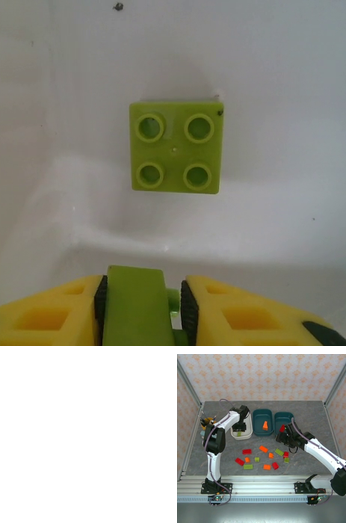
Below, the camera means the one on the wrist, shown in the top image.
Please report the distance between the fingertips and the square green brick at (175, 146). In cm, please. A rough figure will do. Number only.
5
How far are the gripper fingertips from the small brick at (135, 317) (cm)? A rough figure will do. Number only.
1
